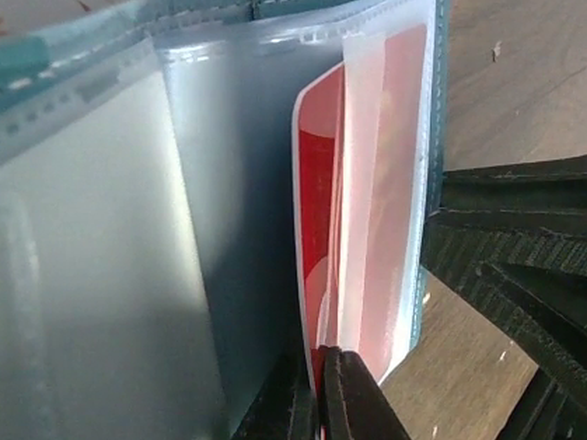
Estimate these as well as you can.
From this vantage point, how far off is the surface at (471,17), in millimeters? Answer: It's roughly 138 mm from the lens.
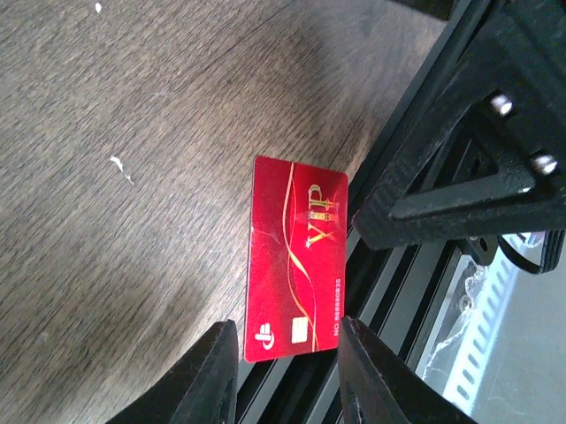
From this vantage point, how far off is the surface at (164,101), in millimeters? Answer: It's roughly 126 mm from the lens.
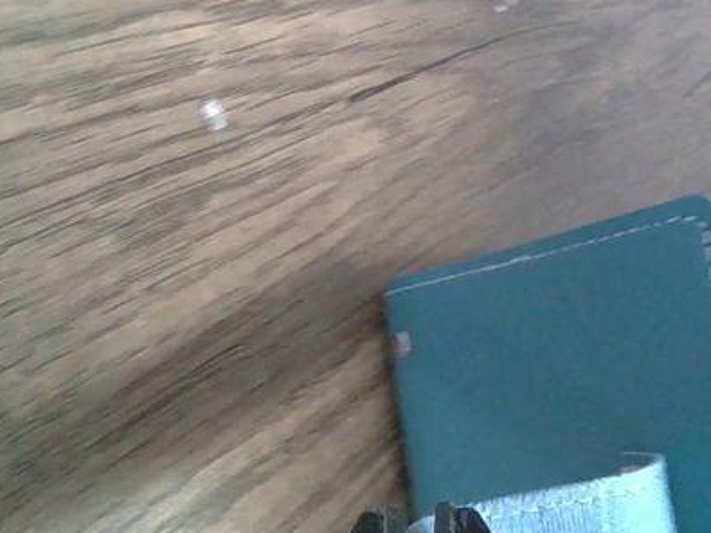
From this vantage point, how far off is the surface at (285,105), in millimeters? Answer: It's roughly 172 mm from the lens.
